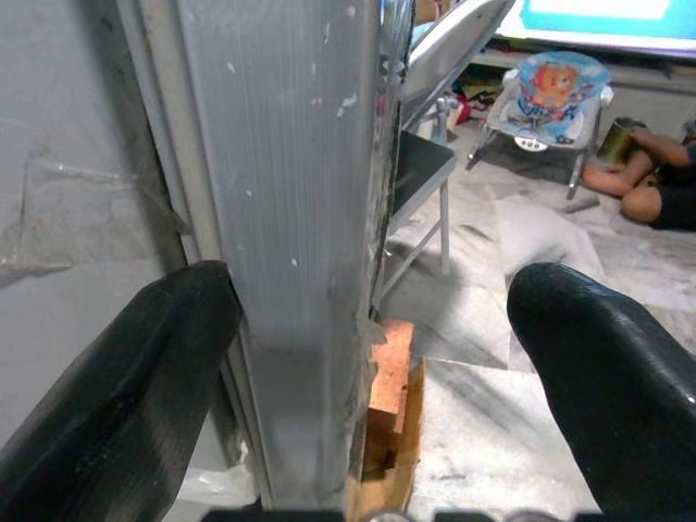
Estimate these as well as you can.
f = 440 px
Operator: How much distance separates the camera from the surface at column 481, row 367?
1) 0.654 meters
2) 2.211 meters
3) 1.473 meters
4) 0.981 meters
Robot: 4) 0.981 meters
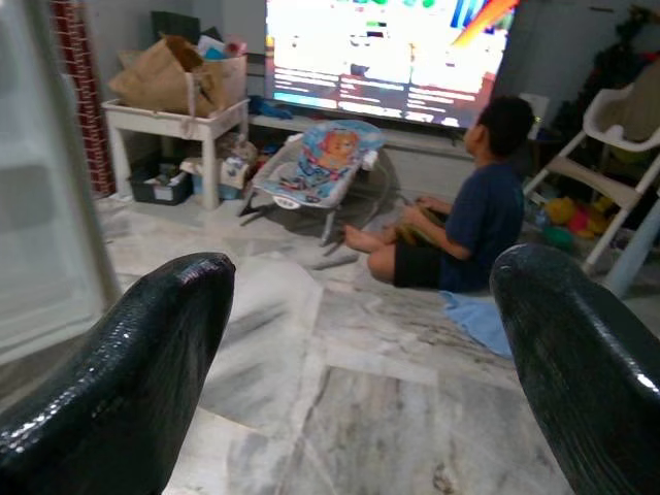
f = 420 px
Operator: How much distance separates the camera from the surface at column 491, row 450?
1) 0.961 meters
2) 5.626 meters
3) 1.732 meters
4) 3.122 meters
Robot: 1) 0.961 meters
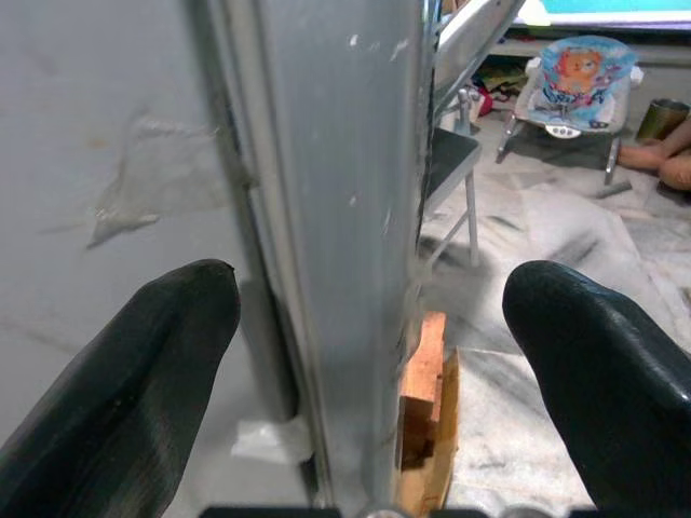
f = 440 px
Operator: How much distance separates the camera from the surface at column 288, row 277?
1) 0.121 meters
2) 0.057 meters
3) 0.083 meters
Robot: 1) 0.121 meters
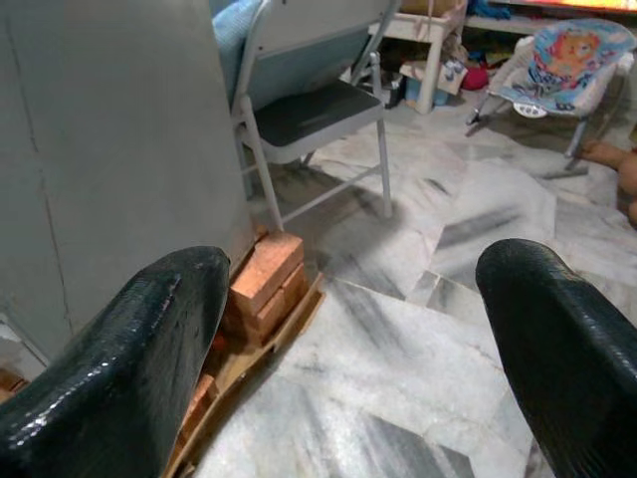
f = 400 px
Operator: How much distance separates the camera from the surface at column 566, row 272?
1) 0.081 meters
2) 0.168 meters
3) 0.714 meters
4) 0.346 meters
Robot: 1) 0.081 meters
